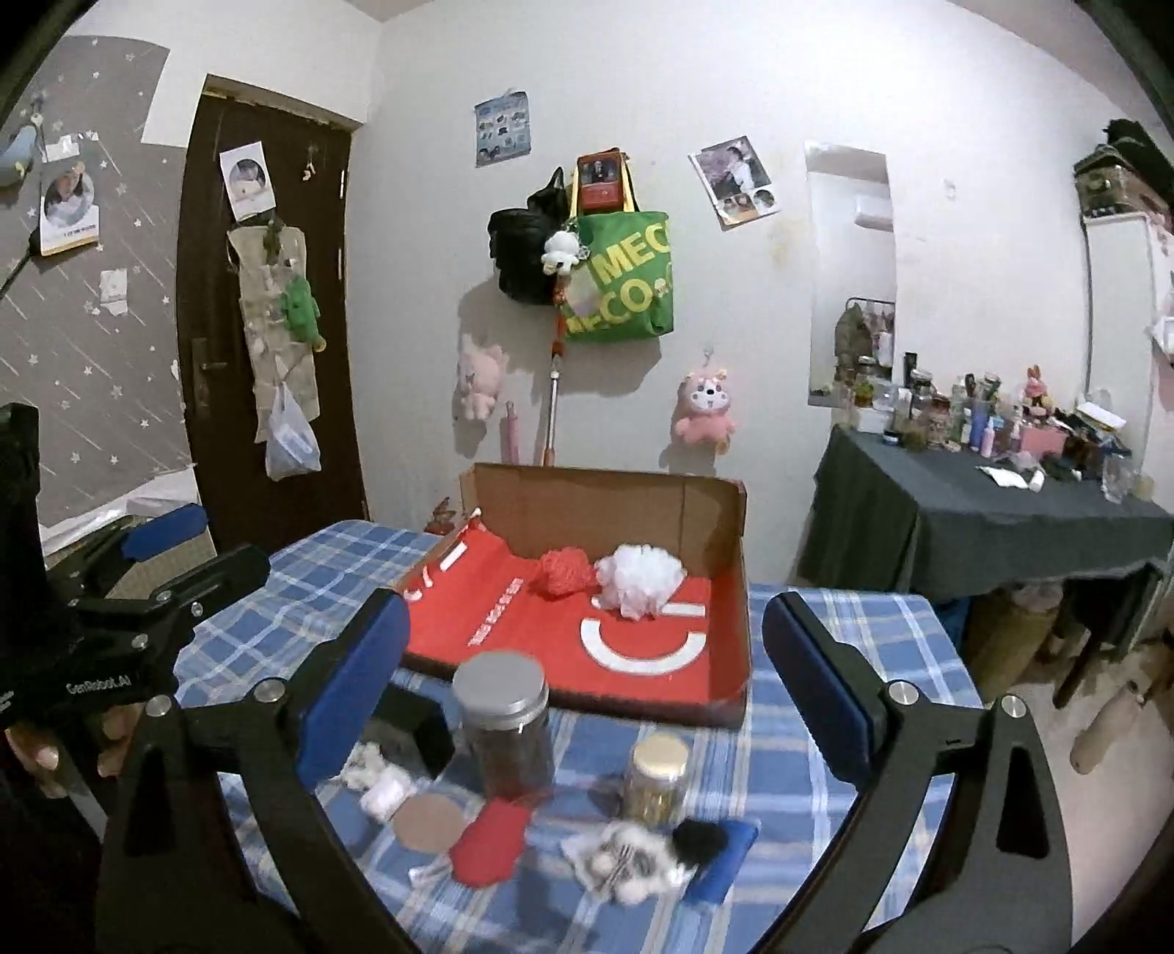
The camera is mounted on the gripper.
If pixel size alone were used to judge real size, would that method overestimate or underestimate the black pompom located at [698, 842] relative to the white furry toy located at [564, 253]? Overestimate.
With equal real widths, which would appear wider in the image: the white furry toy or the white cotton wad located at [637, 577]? The white cotton wad.
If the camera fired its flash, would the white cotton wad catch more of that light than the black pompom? No.
